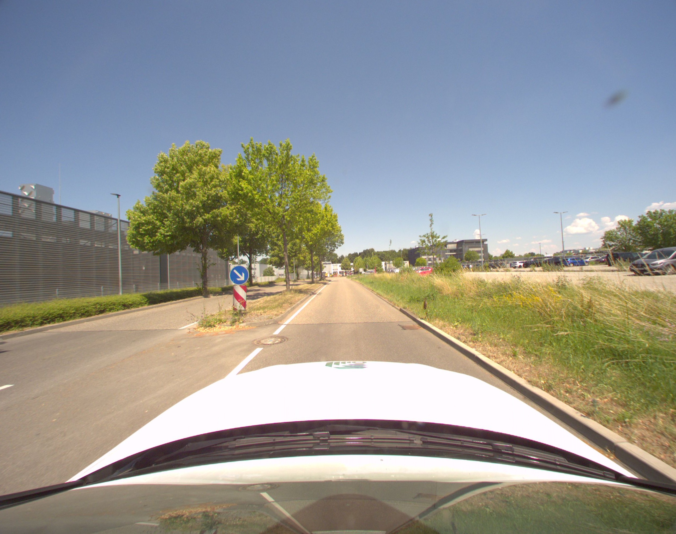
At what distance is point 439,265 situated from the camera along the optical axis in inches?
842

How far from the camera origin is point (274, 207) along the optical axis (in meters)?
13.3

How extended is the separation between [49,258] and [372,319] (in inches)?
962

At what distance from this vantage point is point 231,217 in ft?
53.0

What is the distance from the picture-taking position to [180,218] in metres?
14.2

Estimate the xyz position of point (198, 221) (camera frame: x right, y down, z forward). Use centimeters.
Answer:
(-788, -238, 1384)

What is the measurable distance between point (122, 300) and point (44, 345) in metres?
11.4

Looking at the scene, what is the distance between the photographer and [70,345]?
5707 mm

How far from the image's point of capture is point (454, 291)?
9490 millimetres

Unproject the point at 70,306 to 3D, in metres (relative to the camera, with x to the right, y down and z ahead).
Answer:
(-13.06, 1.93, 12.12)

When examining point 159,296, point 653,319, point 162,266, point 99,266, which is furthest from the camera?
point 162,266

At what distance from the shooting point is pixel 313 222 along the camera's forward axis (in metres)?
26.9

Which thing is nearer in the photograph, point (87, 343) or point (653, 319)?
point (653, 319)

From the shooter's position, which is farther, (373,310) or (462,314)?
(373,310)

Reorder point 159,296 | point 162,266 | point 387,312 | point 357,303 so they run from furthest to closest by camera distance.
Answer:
point 162,266 > point 159,296 > point 357,303 > point 387,312

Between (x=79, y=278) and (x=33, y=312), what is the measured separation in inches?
493

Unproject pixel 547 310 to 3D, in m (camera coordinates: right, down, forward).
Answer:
(4.18, 0.90, 5.18)

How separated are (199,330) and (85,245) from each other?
22578 mm

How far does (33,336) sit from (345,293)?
41.4 ft

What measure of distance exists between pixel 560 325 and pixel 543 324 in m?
0.26

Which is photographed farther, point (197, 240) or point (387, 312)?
point (197, 240)

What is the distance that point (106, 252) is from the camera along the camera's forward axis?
22.7 m

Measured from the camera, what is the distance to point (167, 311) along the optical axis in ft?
34.5
